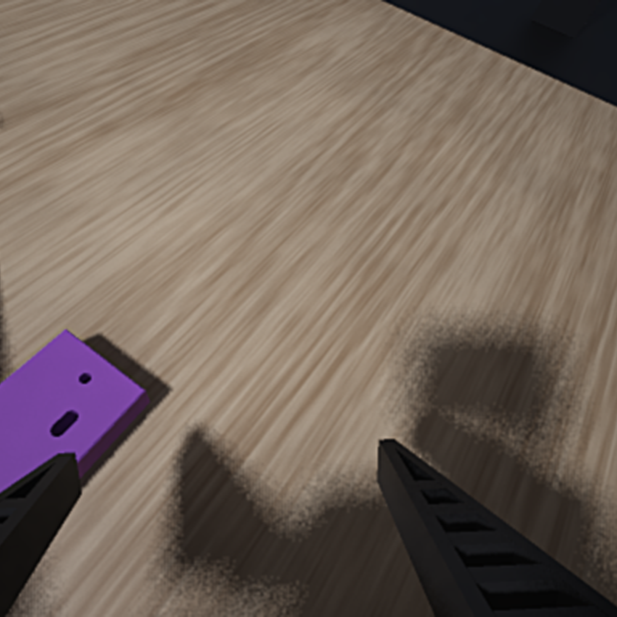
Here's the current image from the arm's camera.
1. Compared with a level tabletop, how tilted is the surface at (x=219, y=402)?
0 degrees.
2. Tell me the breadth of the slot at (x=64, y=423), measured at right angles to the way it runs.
5 mm.
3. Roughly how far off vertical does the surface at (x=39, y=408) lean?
90 degrees.
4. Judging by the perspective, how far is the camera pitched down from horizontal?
56 degrees.
